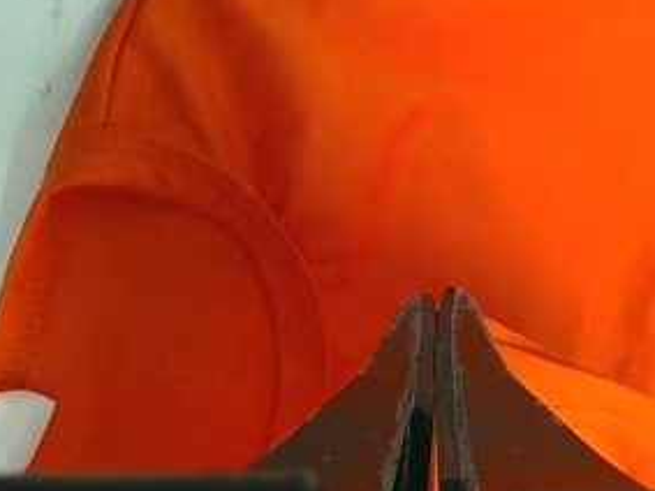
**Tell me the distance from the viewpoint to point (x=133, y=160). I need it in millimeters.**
Point (x=133, y=160) sits about 235 mm away.

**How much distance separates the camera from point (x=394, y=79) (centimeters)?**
It's 26 cm away.

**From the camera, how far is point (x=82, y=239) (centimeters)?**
24 cm.

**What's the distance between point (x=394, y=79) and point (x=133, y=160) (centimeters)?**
I'd say 8 cm.

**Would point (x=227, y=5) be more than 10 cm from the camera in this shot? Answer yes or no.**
yes

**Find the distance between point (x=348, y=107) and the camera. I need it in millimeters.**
About 259 mm from the camera.

